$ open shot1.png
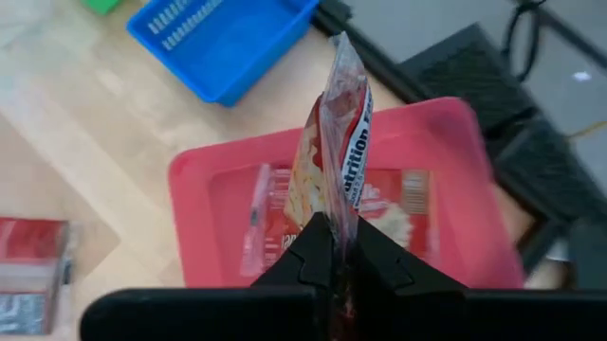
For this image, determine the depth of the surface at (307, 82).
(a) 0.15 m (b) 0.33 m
(b) 0.33 m
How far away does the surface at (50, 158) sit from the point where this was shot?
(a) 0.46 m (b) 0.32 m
(b) 0.32 m
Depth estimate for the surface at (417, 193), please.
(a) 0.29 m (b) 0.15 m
(a) 0.29 m
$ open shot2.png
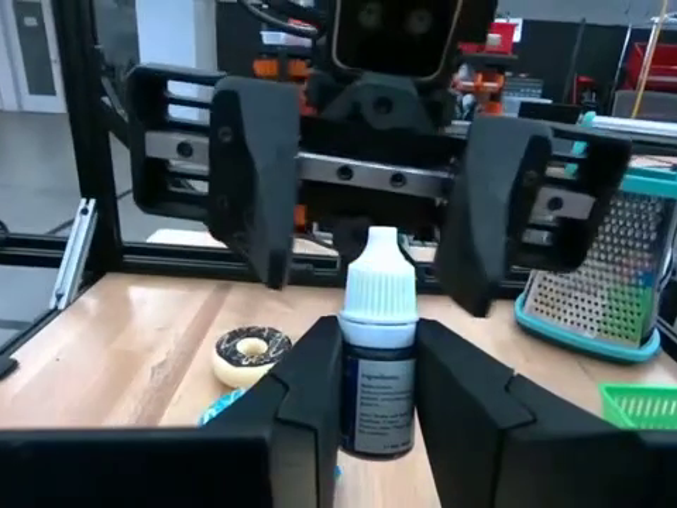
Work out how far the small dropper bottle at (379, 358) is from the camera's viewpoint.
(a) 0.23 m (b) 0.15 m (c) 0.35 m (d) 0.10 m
(d) 0.10 m
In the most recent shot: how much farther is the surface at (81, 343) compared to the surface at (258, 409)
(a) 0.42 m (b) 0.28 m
(a) 0.42 m
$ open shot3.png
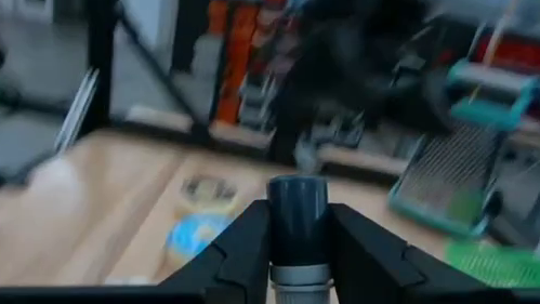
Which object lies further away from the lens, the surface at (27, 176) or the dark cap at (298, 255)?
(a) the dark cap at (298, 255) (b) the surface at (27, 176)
(b) the surface at (27, 176)
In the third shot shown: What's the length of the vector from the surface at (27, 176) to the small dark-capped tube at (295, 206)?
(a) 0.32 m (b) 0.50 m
(b) 0.50 m
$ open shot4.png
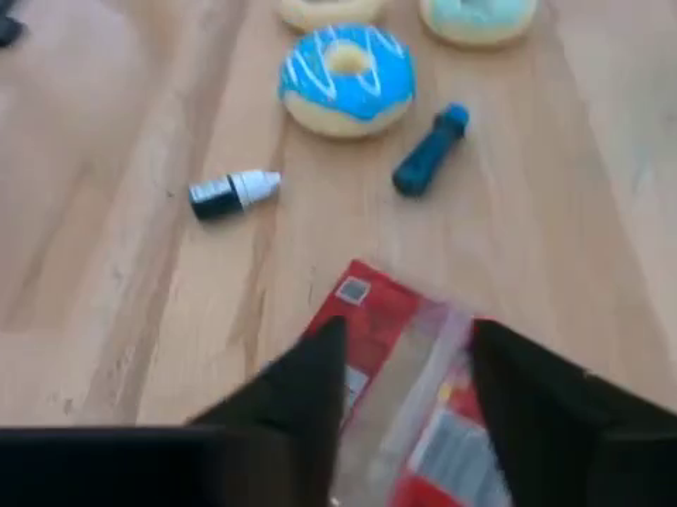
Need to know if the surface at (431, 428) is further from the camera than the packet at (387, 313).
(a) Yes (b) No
(b) No
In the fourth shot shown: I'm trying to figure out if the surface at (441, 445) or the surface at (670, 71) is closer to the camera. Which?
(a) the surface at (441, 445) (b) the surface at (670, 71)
(a) the surface at (441, 445)
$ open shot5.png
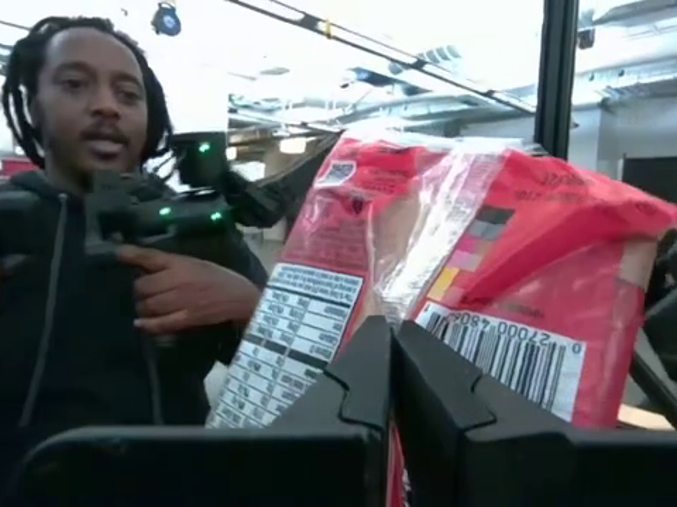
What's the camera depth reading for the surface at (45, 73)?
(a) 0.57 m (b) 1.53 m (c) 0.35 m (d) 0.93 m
(a) 0.57 m
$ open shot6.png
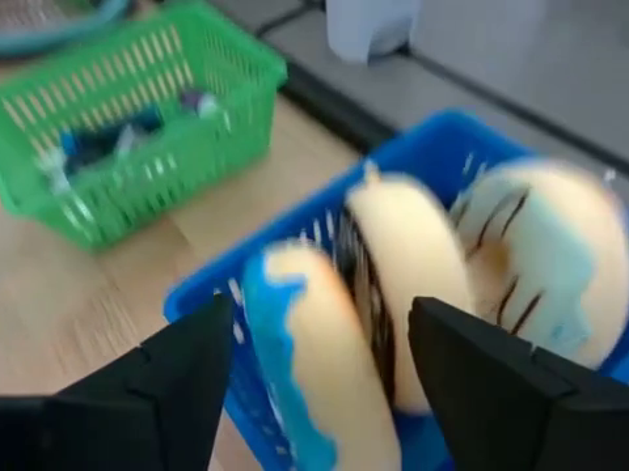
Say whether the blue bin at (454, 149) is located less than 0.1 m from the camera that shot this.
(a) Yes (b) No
(b) No
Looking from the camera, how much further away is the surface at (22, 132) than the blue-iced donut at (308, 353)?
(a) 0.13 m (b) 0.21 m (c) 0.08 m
(a) 0.13 m
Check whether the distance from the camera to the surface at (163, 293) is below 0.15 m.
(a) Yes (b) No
(b) No
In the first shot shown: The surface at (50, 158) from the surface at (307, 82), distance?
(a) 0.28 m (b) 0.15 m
(a) 0.28 m
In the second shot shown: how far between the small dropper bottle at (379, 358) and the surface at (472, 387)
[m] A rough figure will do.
0.03 m
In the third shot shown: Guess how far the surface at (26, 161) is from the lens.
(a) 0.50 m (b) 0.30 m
(a) 0.50 m
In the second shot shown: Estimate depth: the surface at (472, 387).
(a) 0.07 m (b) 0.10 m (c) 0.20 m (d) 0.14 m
(a) 0.07 m
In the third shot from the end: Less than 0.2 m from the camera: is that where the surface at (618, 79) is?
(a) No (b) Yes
(a) No
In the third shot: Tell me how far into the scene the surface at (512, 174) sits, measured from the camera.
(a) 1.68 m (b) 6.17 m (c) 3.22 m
(c) 3.22 m
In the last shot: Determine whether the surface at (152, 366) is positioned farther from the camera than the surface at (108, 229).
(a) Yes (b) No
(b) No
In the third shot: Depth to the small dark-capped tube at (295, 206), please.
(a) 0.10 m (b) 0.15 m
(a) 0.10 m
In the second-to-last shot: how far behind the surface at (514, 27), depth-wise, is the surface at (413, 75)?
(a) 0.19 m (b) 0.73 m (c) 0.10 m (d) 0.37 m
(b) 0.73 m
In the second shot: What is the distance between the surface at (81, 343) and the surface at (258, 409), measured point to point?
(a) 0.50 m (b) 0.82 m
(a) 0.50 m
